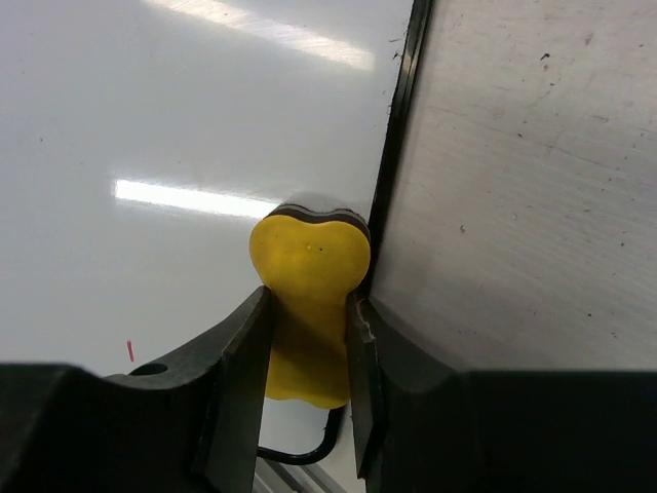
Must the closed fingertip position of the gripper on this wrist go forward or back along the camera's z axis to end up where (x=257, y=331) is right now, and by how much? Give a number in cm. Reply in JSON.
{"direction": "back", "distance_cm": 5.0}

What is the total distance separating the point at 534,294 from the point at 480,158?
0.04m

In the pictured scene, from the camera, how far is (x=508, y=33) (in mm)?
106

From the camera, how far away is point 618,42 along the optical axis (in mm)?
93

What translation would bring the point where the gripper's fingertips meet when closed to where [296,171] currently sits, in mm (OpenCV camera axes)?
(-7, -49, 12)

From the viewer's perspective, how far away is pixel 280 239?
0.13m

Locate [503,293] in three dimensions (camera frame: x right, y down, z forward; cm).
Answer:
(5.2, 1.2, 12.0)

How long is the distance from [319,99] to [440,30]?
0.05 m

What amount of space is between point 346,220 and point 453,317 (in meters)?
0.05

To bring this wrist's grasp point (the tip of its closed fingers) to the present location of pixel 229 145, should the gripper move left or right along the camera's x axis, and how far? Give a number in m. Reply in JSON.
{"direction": "left", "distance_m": 0.038}

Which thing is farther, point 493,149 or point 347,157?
point 347,157

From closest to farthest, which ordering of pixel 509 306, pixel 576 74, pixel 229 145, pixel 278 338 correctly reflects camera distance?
pixel 576 74, pixel 509 306, pixel 278 338, pixel 229 145

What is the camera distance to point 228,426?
0.07 metres

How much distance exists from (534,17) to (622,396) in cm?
10.3

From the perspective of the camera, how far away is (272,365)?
0.476 ft

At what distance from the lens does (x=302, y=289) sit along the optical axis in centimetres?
13.3

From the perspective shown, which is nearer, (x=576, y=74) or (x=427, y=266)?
(x=576, y=74)

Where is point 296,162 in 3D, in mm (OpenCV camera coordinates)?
(-13, -36, 161)

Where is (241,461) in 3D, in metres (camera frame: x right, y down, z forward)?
(-0.018, 0.044, 0.084)

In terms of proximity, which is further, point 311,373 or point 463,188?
point 311,373

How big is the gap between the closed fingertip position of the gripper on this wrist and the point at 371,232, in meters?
0.03

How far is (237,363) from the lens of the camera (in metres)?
0.08

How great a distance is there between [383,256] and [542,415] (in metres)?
0.11

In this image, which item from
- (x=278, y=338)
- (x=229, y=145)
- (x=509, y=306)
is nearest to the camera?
(x=509, y=306)

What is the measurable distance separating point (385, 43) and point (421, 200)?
0.05 metres

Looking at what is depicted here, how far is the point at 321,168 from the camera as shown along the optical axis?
0.15 metres

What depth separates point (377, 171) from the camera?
0.456ft
